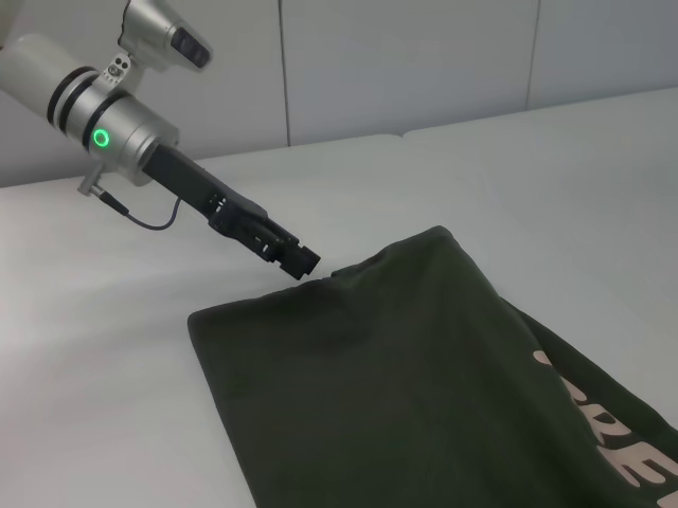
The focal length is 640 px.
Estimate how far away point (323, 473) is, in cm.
39.6
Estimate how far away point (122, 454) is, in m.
0.415
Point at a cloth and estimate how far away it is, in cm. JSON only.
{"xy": [385, 383], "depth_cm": 46.6}
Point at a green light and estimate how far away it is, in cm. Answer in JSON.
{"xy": [102, 140], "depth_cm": 48.9}
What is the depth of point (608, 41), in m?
1.004
